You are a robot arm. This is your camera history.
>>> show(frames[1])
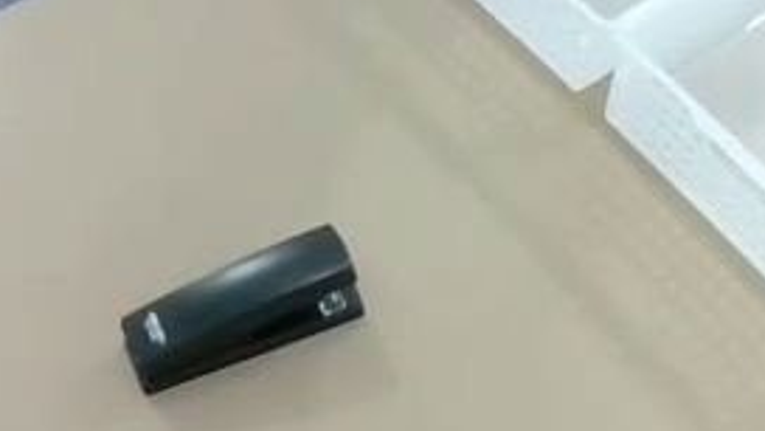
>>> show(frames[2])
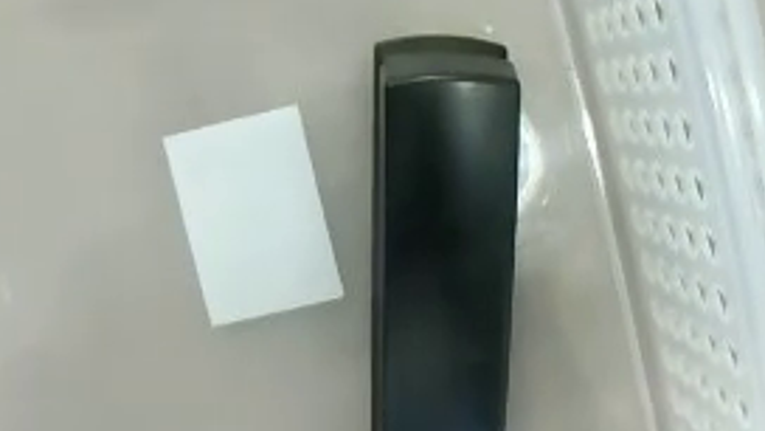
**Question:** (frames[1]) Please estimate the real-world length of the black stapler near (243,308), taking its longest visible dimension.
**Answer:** It's 114 mm long.

